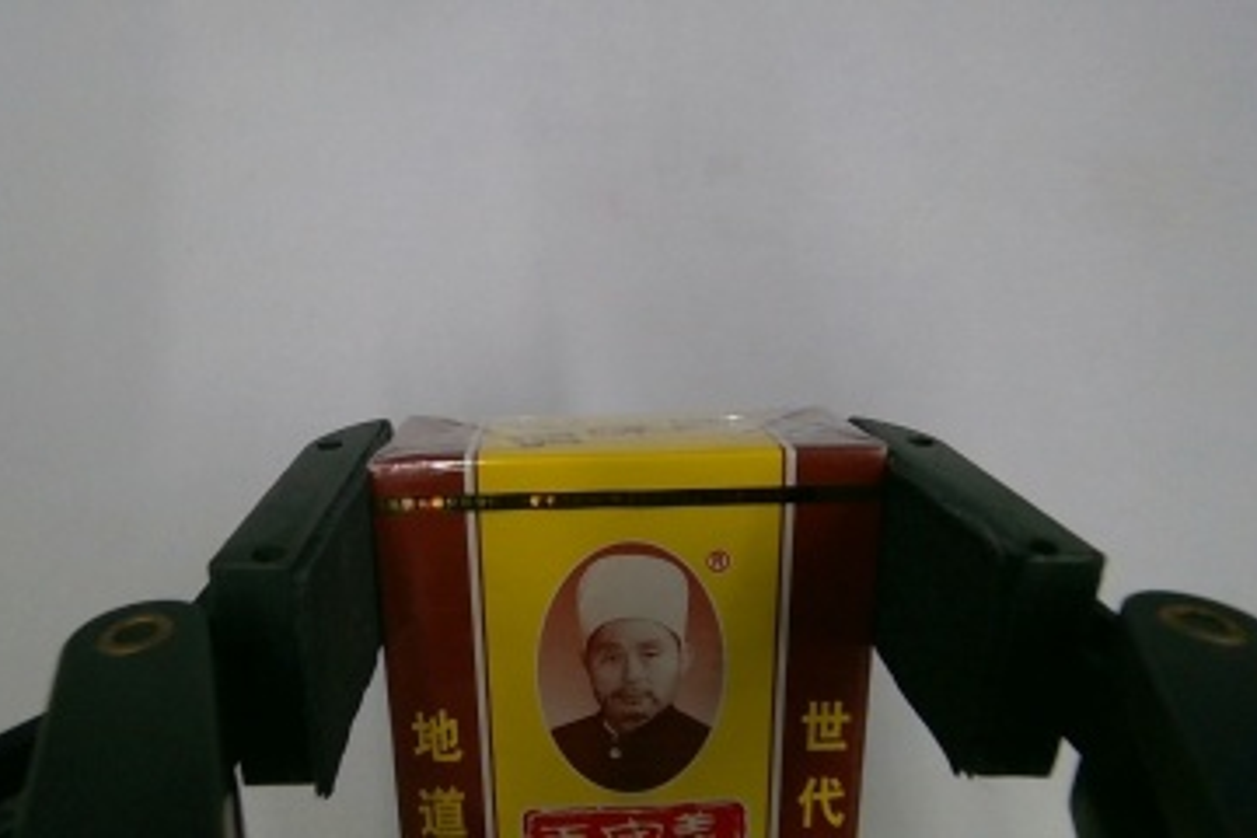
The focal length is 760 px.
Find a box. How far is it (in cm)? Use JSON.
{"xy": [630, 553], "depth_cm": 8.4}
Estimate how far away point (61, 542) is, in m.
0.14
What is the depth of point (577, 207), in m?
0.17
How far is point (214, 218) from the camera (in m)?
0.16
